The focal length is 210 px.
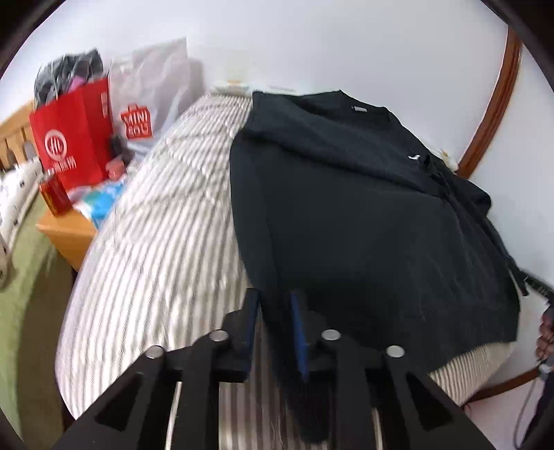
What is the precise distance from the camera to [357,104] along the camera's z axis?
45.8 centimetres

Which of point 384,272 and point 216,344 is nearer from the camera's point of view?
point 216,344

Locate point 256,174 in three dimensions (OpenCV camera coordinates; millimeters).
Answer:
(-17, -65, 223)

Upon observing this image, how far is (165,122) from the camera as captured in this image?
41.7 centimetres

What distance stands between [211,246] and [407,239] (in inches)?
8.33

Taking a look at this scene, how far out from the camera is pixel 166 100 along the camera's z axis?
0.382 metres

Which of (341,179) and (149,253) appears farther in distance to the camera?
(341,179)

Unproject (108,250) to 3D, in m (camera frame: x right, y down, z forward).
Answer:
(-0.147, 0.015, 0.147)

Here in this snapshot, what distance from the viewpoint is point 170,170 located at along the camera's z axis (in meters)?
0.229

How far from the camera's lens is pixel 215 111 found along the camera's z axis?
14.51 inches

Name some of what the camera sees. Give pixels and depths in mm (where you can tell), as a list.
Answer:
- wooden nightstand (66, 232)
- red can (54, 197)
- striped quilted bed (156, 249): 162 mm

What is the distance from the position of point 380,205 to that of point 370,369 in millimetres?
219

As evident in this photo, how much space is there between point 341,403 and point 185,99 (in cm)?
59.2

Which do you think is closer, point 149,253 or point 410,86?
point 149,253

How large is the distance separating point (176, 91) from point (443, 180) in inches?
25.14

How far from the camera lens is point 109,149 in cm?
38.2

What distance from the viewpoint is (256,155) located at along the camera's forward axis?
0.819ft

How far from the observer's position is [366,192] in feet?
0.812
